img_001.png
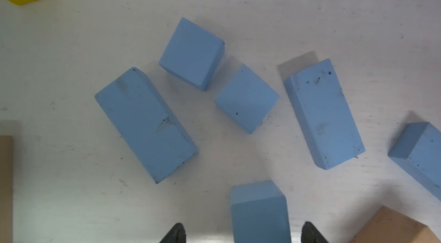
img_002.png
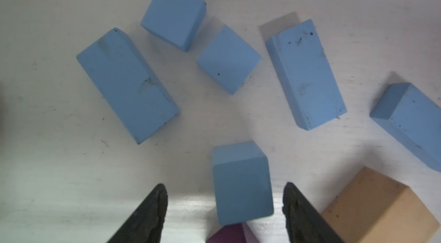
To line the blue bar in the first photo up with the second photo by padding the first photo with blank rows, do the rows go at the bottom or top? bottom
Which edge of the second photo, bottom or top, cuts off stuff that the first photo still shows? top
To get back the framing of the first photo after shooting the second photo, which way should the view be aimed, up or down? up
